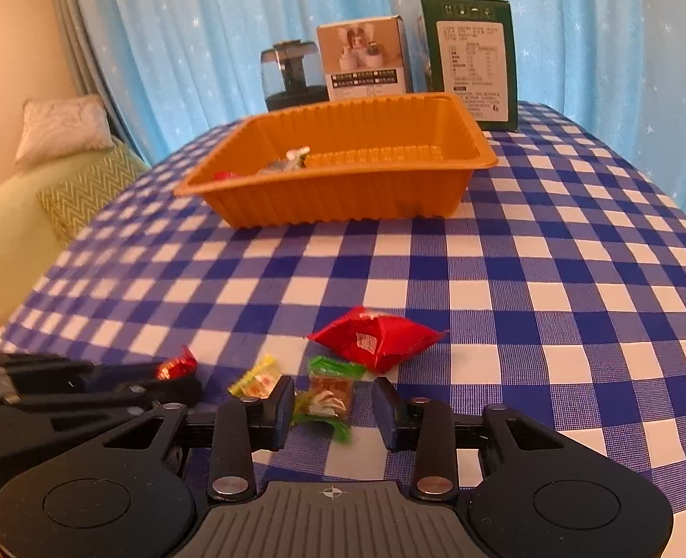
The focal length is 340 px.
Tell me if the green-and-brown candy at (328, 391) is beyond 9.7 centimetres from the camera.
yes
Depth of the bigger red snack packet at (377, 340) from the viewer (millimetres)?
166 millimetres
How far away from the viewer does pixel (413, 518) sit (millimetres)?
46 millimetres
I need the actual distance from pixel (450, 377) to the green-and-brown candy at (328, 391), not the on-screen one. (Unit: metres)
0.065 metres
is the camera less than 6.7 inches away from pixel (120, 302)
no
